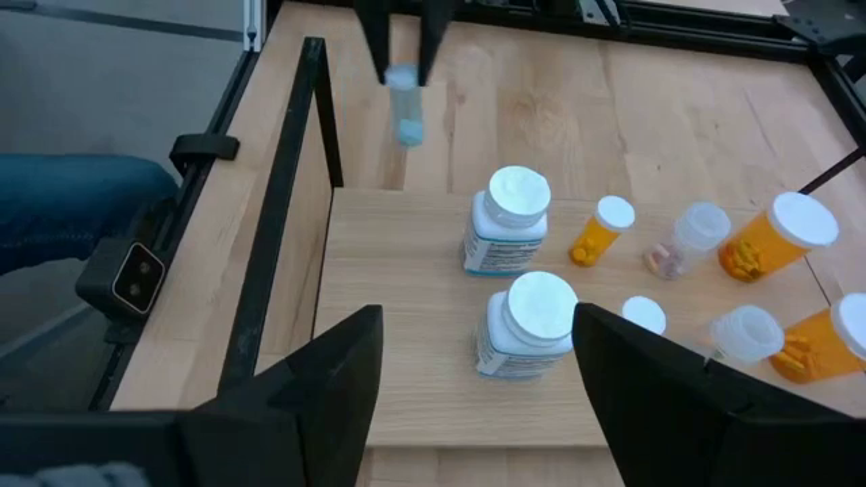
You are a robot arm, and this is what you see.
Operator: Which vertical rule-of-thirds line is the white-capped white plastic bottle at pixel (701, 227) farther from: left or right?
Robot: left
Operator: Does a rightward nudge carry the white cap at pixel (804, 223) toward the centre or away from the centre of the image?
Robot: away from the centre
Operator: If the arm is centered on the white-capped white plastic bottle at pixel (701, 227) and needs to be centered on the small pale blue bottle at pixel (401, 75), does it move right or left in the camera view?
Robot: left
Operator: Starting at the small pale blue bottle at pixel (401, 75) in the picture, which horizontal direction leads away from the white cap at pixel (804, 223), left or right?
Robot: left
